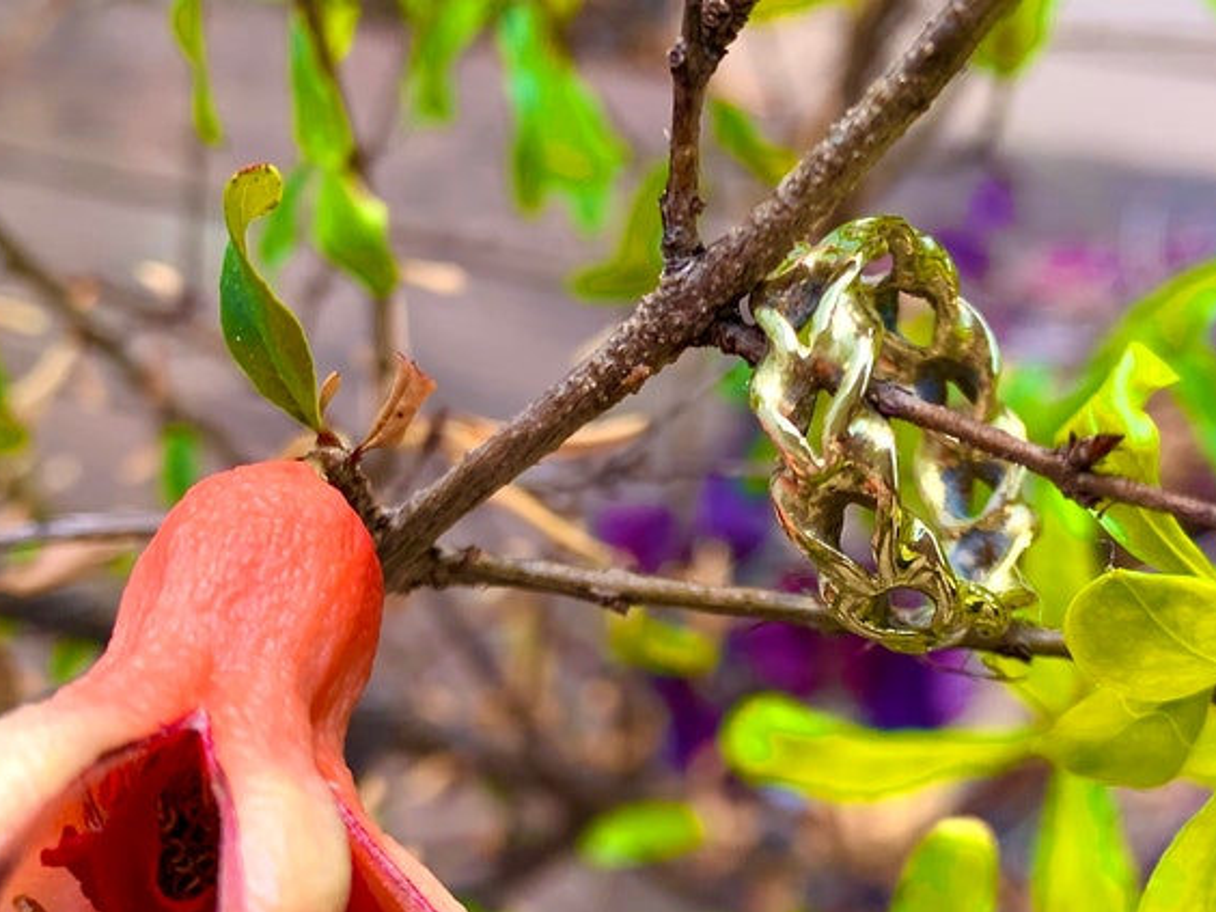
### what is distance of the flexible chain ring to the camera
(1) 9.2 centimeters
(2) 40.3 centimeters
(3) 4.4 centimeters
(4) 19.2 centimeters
(1)

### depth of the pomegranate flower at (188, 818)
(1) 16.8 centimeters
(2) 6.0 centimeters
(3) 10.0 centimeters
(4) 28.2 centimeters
(3)

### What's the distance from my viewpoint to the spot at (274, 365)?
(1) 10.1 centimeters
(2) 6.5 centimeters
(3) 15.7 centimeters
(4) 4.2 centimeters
(1)

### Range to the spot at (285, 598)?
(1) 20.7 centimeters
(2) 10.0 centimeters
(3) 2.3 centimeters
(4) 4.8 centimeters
(2)

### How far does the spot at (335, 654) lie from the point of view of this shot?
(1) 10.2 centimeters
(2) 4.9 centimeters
(1)

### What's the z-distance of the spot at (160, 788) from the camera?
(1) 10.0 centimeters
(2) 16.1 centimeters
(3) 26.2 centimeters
(1)

